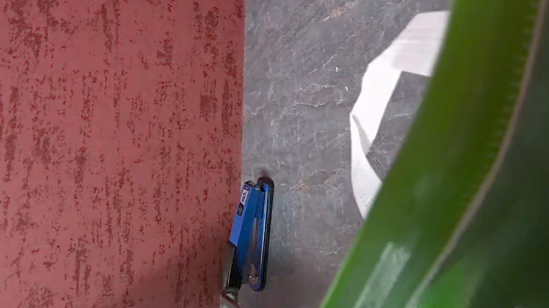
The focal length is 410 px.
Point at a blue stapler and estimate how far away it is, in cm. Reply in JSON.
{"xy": [252, 214], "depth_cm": 58.8}
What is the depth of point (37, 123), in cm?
55.1
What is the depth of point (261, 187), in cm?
59.3
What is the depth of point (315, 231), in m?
0.515
